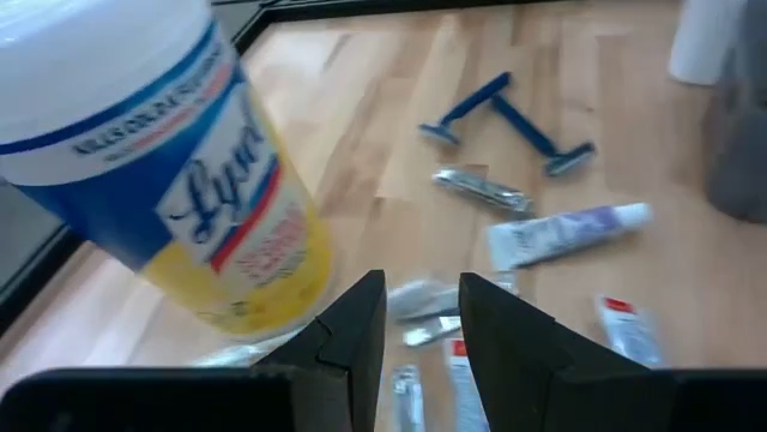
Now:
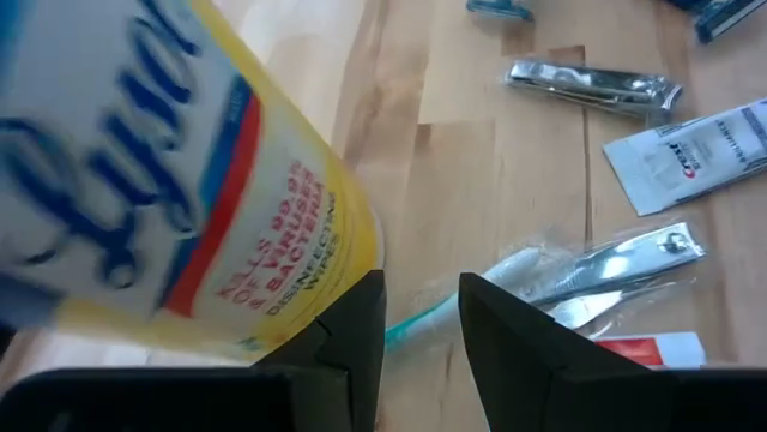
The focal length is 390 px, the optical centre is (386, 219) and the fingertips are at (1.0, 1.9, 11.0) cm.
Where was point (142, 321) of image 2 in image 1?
[194, 267]
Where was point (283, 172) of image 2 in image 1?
[286, 204]
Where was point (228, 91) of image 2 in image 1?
[269, 159]
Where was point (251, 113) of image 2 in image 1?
[276, 172]
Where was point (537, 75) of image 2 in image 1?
[453, 178]
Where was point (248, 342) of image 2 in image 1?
[239, 305]
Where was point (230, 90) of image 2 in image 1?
[270, 159]
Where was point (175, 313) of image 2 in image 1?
[212, 268]
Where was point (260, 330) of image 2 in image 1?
[249, 297]
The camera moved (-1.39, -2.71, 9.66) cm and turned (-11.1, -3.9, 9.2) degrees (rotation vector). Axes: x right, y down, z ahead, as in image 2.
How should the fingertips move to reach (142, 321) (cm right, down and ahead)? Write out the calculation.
Match in image 1: (194, 267)
Lens distortion: small
Without the rotation = (194, 267) rotated by (11.1, 3.9, -9.2) degrees = (232, 218)
Shift in y = 218 - 321 = -103 px
Pixels from centre = 218 - 219 = -1 px
Depth = (focal length * move down - pixels from centre * move ahead) / shift = (390 * (-2.71) - (-1) * 9.66) / (-103) = (-1056.9 - (-9.66)) / (-103) = -1047.24 / (-103) = 10.2 cm
Right of the camera = (x - centre x) * depth / focal length = (142 - 386) * 10.2 / 390 = -6.4 cm
Down from the camera = (y - centre y) * depth / focal length = (321 - 219) * 10.2 / 390 = 2.7 cm
Offset = (right, down, depth) - fingertips = (-6.4, 2.7, 10.2) - (1.0, 1.9, 11.0) = (-7.4, 0.8, -0.8) cm
Would closing now pinch that exact spot? no
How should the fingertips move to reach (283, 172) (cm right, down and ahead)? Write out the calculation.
Match in image 1: (286, 204)
Lens distortion: small
Without the rotation = (286, 204) rotated by (11.1, 3.9, -9.2) degrees = (305, 142)
Shift in y = 142 - 172 = -30 px
Pixels from centre = 142 - 219 = -77 px
Depth = (focal length * move down - pixels from centre * move ahead) / shift = (390 * (-2.71) - (-77) * 9.66) / (-30) = (-1056.9 - (-743.82)) / (-30) = -313.08 / (-30) = 10.4 cm
Right of the camera = (x - centre x) * depth / focal length = (283 - 386) * 10.4 / 390 = -2.7 cm
Down from the camera = (y - centre y) * depth / focal length = (172 - 219) * 10.4 / 390 = -1.3 cm
Offset = (right, down, depth) - fingertips = (-2.7, -1.3, 10.4) - (1.0, 1.9, 11.0) = (-3.7, -3.2, -0.6) cm
Would closing now pinch that exact spot? no
